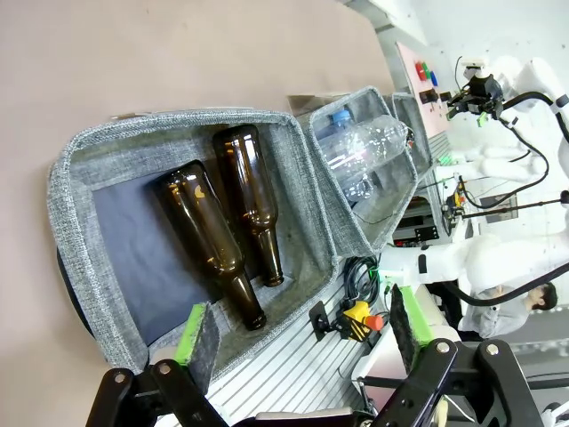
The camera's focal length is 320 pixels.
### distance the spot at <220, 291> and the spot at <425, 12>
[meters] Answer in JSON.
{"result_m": 3.634}

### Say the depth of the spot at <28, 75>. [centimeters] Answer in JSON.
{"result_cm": 20.9}

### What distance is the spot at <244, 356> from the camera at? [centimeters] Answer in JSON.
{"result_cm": 28.3}

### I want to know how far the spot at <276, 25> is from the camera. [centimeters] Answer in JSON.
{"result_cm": 51.5}

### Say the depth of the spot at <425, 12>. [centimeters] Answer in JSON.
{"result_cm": 272.3}

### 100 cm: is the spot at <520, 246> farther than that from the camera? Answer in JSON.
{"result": false}

